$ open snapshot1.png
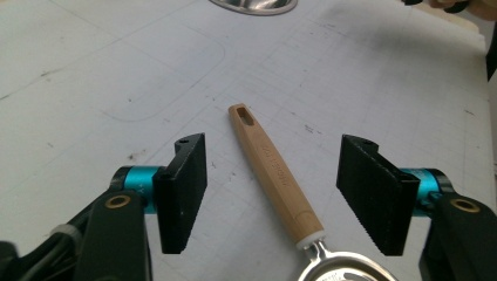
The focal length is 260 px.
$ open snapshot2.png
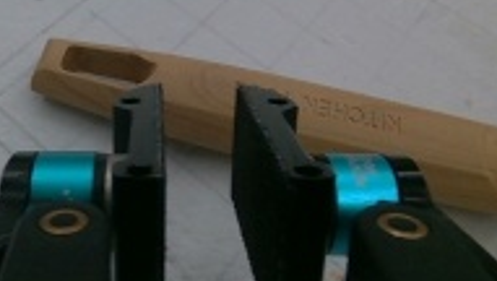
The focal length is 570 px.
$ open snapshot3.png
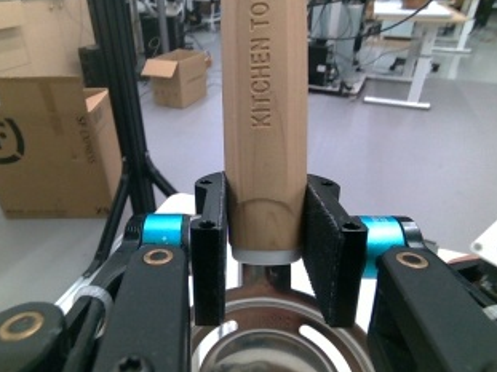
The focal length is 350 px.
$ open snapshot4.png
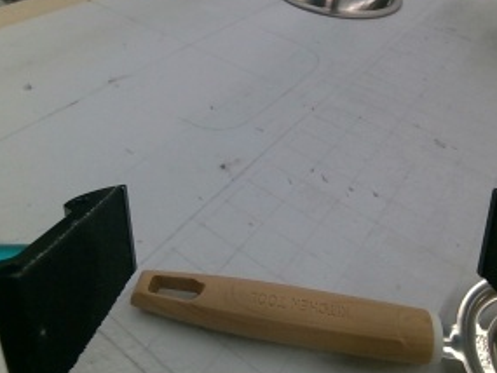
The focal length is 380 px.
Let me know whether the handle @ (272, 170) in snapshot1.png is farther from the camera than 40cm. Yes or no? No
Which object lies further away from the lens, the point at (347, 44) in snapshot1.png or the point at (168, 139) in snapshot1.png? point at (347, 44) in snapshot1.png
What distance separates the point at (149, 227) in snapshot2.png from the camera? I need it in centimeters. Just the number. 7.2
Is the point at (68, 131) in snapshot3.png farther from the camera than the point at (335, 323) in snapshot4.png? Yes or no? Yes
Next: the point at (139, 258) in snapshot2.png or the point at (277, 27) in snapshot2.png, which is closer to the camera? point at (139, 258) in snapshot2.png
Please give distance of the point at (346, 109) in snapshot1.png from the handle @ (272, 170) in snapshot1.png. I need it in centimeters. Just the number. 12.2
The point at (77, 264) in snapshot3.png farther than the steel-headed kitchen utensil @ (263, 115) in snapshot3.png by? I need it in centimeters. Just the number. 122.0
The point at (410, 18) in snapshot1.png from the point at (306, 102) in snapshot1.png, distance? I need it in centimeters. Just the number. 30.7
